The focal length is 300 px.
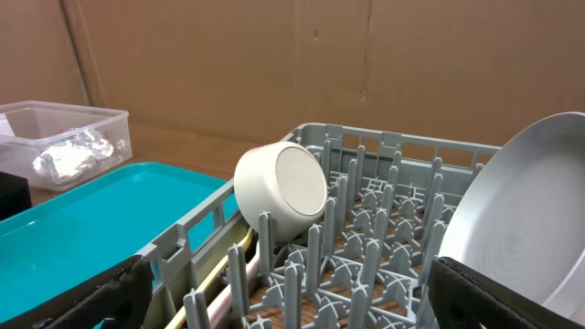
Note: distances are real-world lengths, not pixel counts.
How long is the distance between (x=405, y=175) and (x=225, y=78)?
0.460 meters

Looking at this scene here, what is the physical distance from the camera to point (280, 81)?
644 mm

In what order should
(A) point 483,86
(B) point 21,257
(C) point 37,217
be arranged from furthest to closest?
1. (A) point 483,86
2. (C) point 37,217
3. (B) point 21,257

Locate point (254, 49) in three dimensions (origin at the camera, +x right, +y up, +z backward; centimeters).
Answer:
(-7.7, 24.5, -64.2)

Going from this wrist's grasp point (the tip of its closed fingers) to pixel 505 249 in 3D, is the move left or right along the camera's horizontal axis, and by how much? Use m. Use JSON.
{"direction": "right", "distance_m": 0.173}

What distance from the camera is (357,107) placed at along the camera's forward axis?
596 mm

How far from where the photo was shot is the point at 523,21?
1.464 ft

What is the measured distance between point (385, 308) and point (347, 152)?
275mm

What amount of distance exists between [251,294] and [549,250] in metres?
0.252

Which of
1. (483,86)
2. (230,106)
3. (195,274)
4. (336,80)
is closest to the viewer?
(195,274)

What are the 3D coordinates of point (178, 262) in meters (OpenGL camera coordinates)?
(-0.097, -0.087, -0.257)

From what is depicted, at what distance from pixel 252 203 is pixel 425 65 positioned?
0.410 m

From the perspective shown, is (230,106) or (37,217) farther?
(230,106)

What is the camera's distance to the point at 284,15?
0.587 metres

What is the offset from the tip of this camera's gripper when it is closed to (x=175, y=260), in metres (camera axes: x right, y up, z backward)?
(-0.099, -0.049, -0.159)

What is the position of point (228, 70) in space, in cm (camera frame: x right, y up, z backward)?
(-14.2, 21.4, -68.9)

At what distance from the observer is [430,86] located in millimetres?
530

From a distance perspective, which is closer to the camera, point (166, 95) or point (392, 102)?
point (392, 102)

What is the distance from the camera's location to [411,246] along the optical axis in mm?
368

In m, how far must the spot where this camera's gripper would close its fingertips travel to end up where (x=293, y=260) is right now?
0.250

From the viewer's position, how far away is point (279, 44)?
614mm

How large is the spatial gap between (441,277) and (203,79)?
731 millimetres

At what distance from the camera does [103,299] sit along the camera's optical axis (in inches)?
2.84

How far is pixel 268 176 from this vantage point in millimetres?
304

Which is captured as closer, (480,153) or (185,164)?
(480,153)

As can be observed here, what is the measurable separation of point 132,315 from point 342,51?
0.566 meters

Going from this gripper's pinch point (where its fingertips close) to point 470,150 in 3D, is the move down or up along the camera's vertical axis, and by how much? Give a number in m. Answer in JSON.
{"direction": "up", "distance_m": 0.053}
